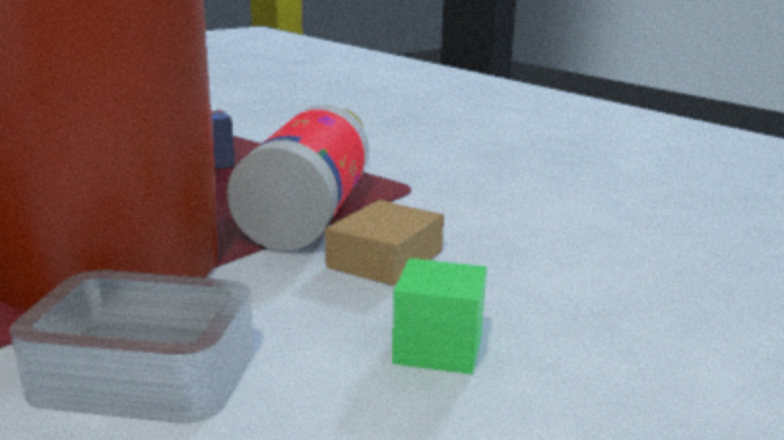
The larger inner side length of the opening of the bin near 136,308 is 61 millimeters.
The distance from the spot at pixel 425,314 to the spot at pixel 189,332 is 97 millimeters.
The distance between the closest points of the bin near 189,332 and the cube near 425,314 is 56 millimeters.
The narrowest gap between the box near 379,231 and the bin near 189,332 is 79 millimeters.
